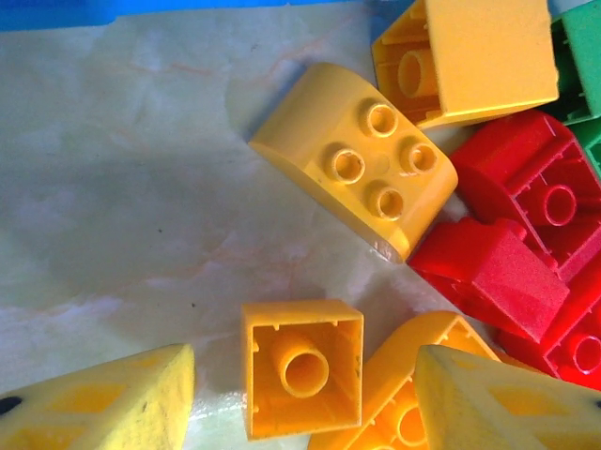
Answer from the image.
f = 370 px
Picture-wise, does getting the small red plastic brick at pixel (479, 264) to the yellow brick at pixel (334, 135) require moving it down or up? -> up
From the wrist camera's view, toward which side should the small red plastic brick at pixel (479, 264) be moved to get in line with the gripper? -> left
Would a person carrying the yellow brick at pixel (334, 135) over to the small red plastic brick at pixel (479, 264) have to move it toward the right or the left side of the photo? -> right
